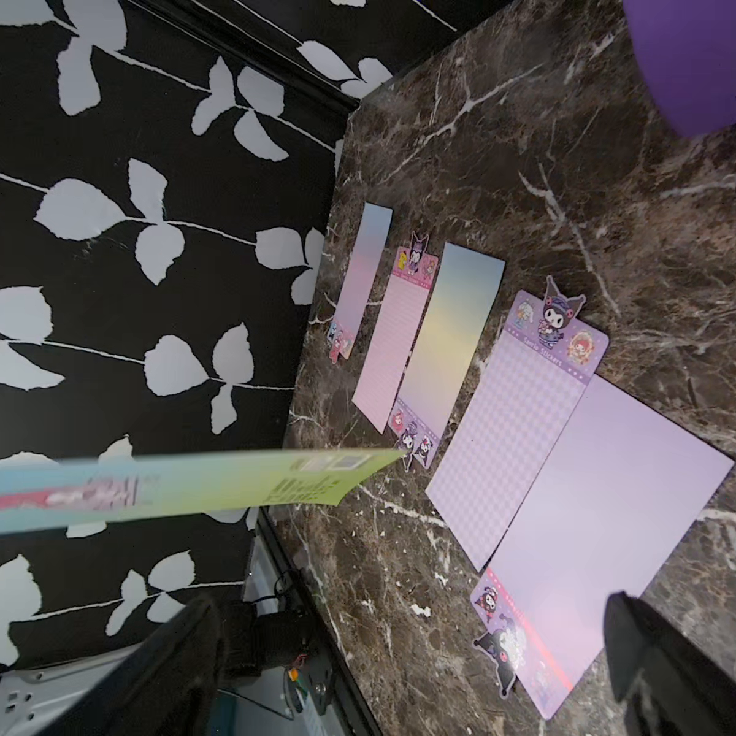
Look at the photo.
Left/right offset of the lilac sheet uppermost at (627, 479) with respect to the end effector?
=> Right by 136 millimeters.
Measured only along the gripper's pointing direction, how far away from the fingertips is the lilac sheet uppermost at (627, 479)?
=> About 146 millimeters.
